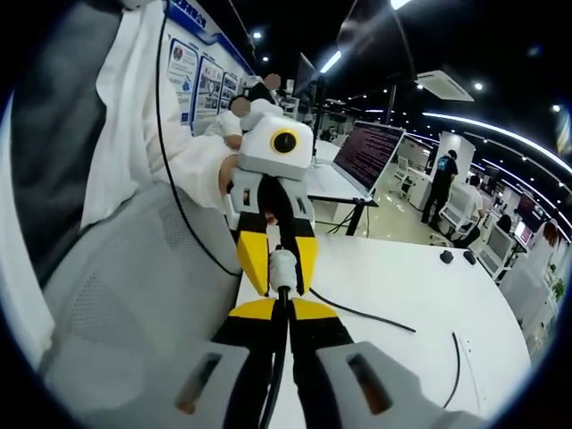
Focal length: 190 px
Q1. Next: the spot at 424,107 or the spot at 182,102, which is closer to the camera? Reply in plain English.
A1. The spot at 182,102 is nearer the lens.

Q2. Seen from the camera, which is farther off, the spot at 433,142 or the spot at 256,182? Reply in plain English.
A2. Farther: the spot at 433,142

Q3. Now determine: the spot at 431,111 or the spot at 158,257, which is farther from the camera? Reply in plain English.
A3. The spot at 431,111, I'd say.

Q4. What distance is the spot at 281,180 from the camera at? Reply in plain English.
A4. The depth is 20cm.

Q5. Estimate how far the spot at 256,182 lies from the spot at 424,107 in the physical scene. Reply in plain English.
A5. 577cm or so.

